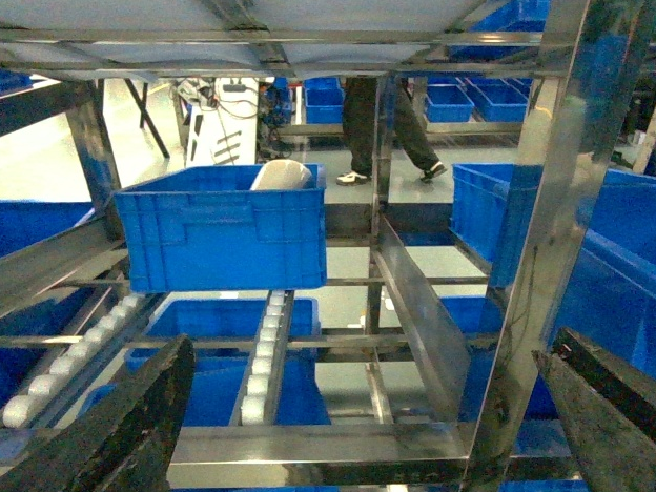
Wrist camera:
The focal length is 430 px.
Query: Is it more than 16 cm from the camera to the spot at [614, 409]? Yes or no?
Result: no
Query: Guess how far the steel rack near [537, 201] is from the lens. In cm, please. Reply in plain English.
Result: The estimated depth of the steel rack near [537, 201] from the camera is 25.4 cm.
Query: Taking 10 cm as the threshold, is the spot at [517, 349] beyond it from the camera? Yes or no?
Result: yes
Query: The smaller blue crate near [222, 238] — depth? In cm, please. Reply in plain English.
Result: The smaller blue crate near [222, 238] has a depth from the camera of 65.7 cm.
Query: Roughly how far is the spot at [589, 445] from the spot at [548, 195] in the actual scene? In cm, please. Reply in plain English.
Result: The real-world distance between the spot at [589, 445] and the spot at [548, 195] is approximately 19.7 cm.
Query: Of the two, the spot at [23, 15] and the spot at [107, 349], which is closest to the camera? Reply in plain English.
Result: Of the spot at [23, 15] and the spot at [107, 349], the one in front from the camera's view is the spot at [23, 15].
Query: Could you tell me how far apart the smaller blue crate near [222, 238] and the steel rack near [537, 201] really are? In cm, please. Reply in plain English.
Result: The distance separating the smaller blue crate near [222, 238] and the steel rack near [537, 201] is roughly 49.5 cm.
